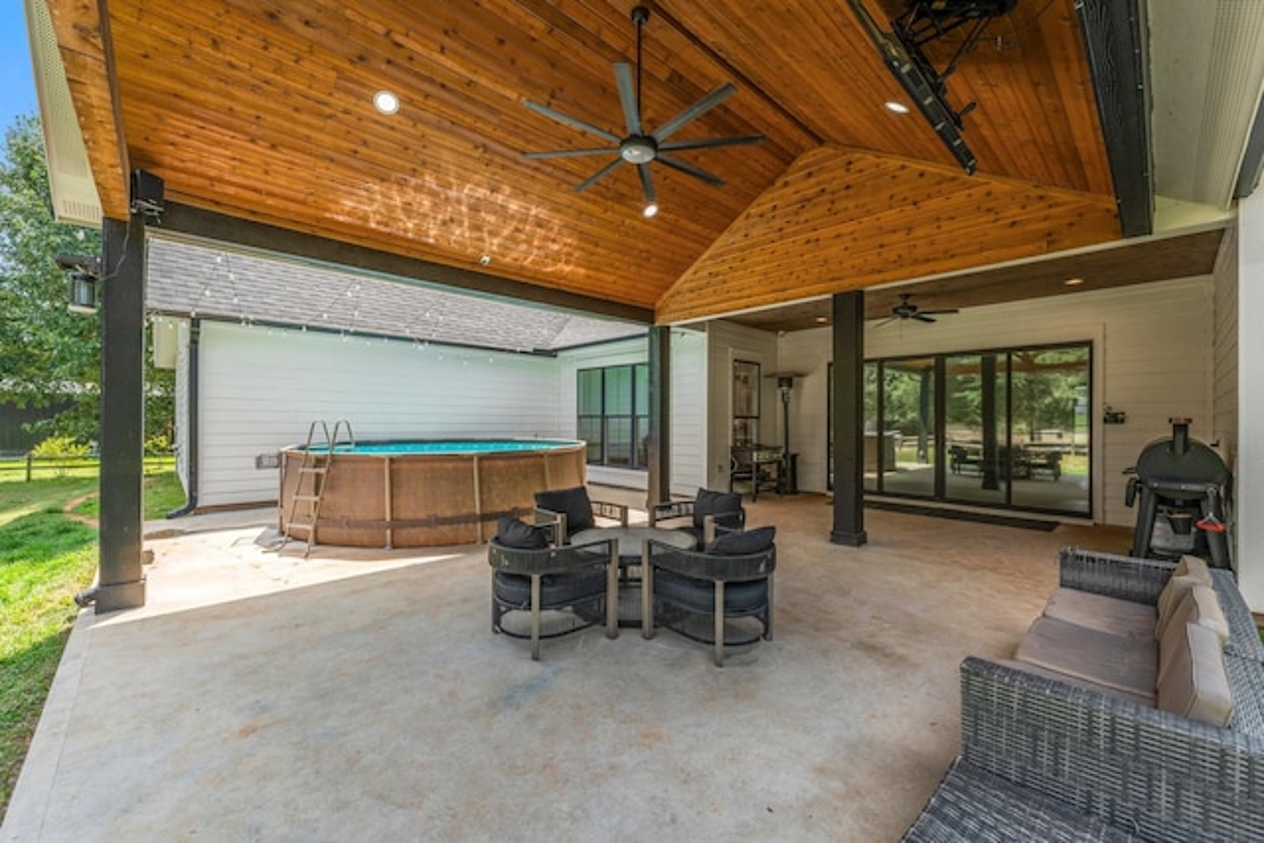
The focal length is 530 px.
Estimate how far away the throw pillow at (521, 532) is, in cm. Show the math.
Edge pixels: (496, 530), (549, 543)
Actual size ≈ 35.5 cm
Size in pixels = √((549 - 496)² + (543 - 530)²) = 55 px
Depth = focal length × actual size / size in pixels = 530 × 35.5 / 55 = 342.1 cm
